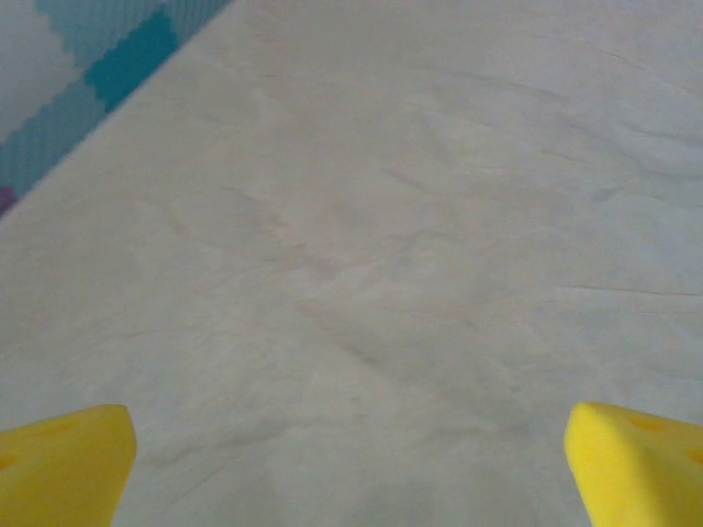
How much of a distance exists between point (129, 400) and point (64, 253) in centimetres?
8.3

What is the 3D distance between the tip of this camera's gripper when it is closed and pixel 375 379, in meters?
0.064

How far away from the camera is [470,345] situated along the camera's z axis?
0.159 metres

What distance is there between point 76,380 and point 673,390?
217mm

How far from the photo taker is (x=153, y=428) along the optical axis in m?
0.154

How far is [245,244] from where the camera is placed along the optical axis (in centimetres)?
19.1

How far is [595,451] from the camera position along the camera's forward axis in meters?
0.083

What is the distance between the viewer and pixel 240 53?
26.3cm

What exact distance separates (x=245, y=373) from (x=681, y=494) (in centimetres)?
13.1

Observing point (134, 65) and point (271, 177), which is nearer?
point (271, 177)

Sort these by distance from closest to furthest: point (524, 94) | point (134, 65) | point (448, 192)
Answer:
point (448, 192) < point (524, 94) < point (134, 65)

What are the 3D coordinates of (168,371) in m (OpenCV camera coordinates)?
(-0.067, 0.041, 0.164)

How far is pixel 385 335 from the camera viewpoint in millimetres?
164

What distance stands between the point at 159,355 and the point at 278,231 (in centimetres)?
7.1

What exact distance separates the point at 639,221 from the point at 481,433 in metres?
0.114

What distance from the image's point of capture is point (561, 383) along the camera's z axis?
150 mm

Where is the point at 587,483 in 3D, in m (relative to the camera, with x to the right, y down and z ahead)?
(0.049, 0.044, 0.086)

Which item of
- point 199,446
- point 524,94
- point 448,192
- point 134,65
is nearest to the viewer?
point 199,446

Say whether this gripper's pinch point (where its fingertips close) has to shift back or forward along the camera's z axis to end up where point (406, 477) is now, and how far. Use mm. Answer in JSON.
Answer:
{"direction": "forward", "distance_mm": 46}

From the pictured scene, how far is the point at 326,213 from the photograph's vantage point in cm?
19.5

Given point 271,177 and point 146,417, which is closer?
point 146,417

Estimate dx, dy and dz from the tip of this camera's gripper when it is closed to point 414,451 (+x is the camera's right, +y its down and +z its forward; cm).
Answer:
(2.2, 2.7, 5.0)

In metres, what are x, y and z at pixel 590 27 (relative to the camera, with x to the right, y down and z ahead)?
(0.142, -0.137, 0.247)

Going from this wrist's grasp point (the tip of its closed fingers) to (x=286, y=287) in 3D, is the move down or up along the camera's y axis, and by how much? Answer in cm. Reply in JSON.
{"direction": "up", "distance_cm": 2.6}

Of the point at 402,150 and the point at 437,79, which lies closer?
the point at 402,150

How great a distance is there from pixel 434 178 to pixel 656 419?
140mm

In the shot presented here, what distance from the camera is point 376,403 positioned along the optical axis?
0.152m
